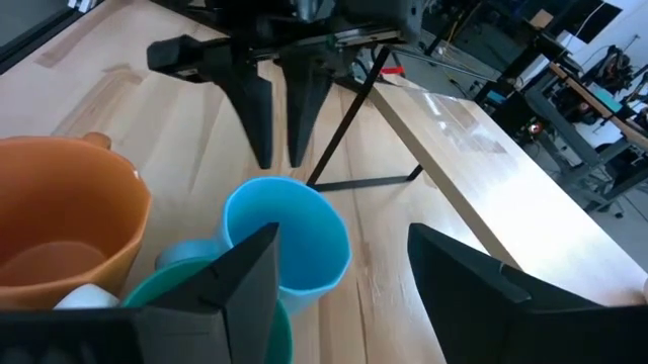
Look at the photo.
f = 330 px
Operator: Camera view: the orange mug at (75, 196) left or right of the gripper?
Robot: left
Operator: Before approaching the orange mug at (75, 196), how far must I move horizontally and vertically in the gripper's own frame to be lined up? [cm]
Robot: 16.1 centimetres left, 2.3 centimetres down
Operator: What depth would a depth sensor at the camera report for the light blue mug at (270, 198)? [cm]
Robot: around 23.8 centimetres
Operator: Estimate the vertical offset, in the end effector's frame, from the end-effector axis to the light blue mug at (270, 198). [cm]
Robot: 4.0 centimetres down
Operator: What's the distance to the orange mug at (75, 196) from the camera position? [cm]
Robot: around 19.8 centimetres
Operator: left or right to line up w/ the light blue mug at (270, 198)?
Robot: left
